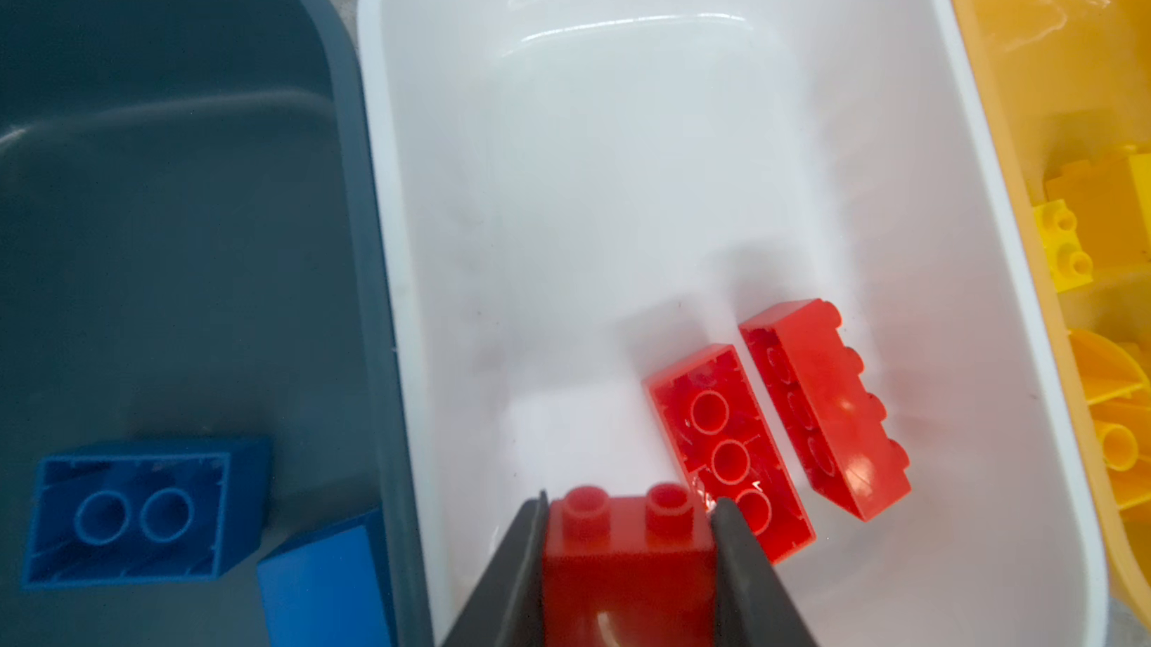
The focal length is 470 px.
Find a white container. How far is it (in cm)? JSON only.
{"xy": [619, 114], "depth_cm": 18.6}
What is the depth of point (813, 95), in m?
0.191
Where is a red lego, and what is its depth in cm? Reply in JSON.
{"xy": [627, 560], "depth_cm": 7.7}
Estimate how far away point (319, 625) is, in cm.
13.9
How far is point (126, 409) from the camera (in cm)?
15.2
